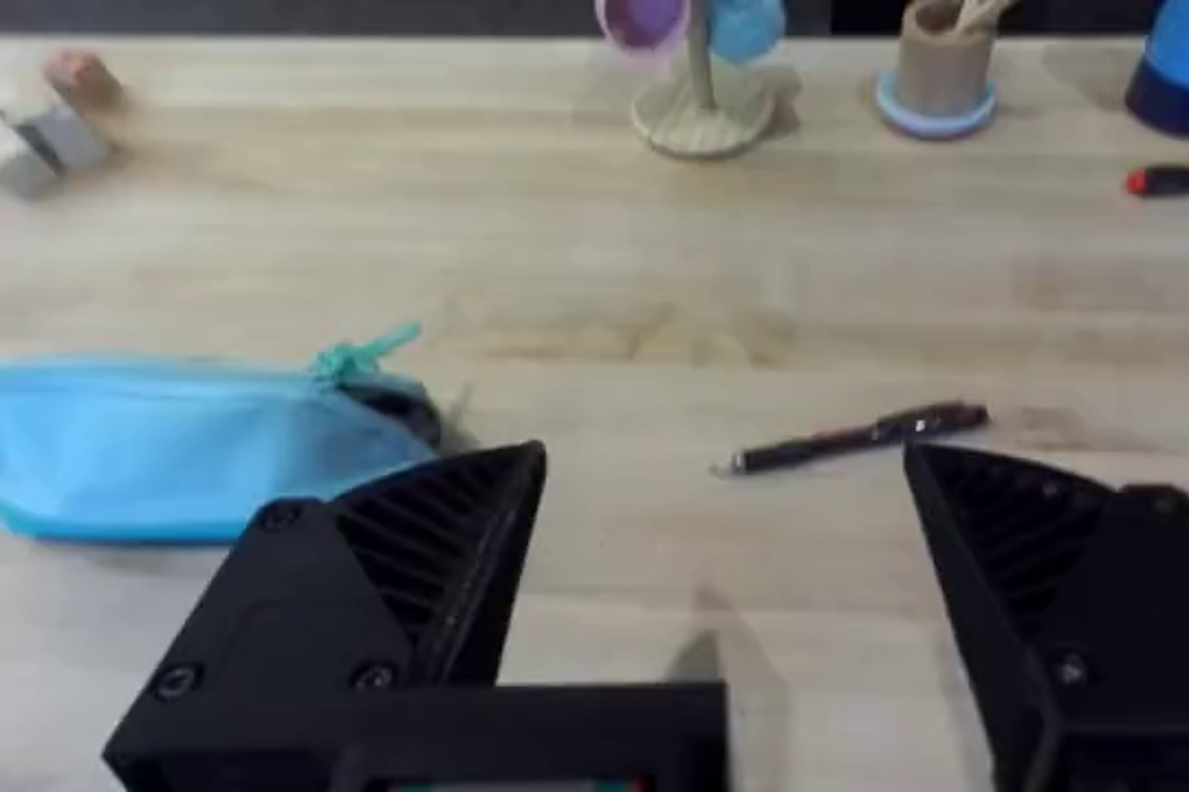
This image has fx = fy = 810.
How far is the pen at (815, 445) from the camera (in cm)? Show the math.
Physical size ≈ 14.3 cm
Endpoints: (711, 468), (985, 409)
Size in the image = √((985 - 711)² + (468 - 409)²) = 280 px
Distance = focal length · physical size / size in the image = 810 · 14.3 / 280 = 41.4 cm
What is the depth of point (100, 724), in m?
0.355
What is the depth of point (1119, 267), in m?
0.471
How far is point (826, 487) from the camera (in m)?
0.400
